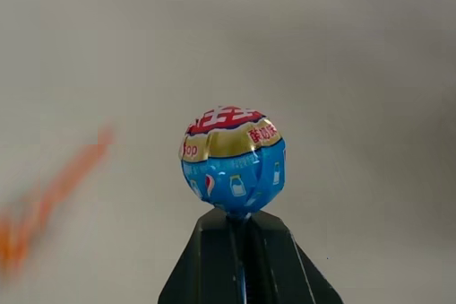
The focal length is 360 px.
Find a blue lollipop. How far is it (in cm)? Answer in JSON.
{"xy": [232, 160], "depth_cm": 8.2}
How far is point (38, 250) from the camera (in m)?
0.185
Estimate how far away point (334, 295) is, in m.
0.067
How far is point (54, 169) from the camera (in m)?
0.194
